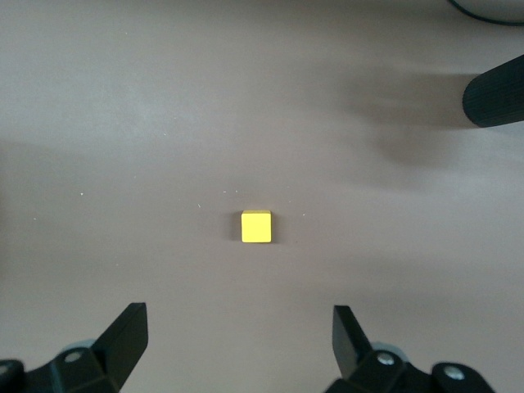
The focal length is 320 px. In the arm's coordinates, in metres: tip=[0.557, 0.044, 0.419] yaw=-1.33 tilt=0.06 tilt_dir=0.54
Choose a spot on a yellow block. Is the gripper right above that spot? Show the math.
Yellow block: pixel (255, 220)
Going straight down, the gripper lands at: (259, 220)
Error right in the image ≈ -0.006 m
Error up in the image ≈ -0.001 m
Image right, in the arm's axes = (cos(yaw), sin(yaw)) = (cos(-1.33), sin(-1.33)) = (0.238, -0.971)
Image up, in the arm's axes = (-sin(yaw), cos(yaw)) = (0.971, 0.238)
Move = error right * image right + error up * image up = -0.006 * (0.238, -0.971) + (-0.001) * (0.971, 0.238) = (-0.002, 0.006) m
Target = tip + move = (0.557, 0.044) + (-0.002, 0.006) = (0.555, 0.050) m
Distance to move = sqrt((-0.002)^2 + 0.006^2) = 0.006 m
Lined up (within 0.02 m)? 0.006 < 0.02, so yes
